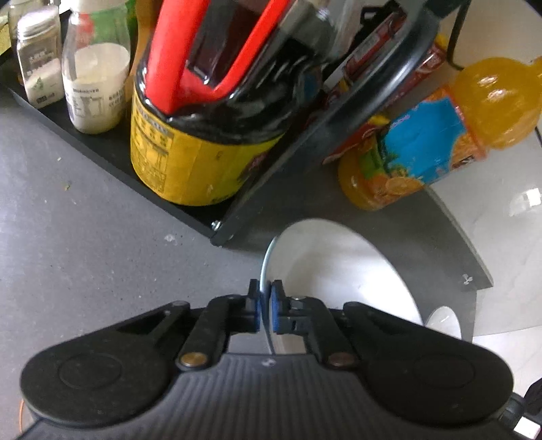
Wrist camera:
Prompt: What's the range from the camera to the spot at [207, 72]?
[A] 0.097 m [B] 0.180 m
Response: A

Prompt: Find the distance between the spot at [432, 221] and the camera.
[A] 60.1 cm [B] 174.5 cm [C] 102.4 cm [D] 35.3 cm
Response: D

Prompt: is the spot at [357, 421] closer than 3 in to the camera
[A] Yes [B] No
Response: A

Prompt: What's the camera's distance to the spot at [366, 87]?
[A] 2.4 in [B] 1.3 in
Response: A

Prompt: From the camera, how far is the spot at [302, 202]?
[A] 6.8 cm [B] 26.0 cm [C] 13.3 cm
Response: B

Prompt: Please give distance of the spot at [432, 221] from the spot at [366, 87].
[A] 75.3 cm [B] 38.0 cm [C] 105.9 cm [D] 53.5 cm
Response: B

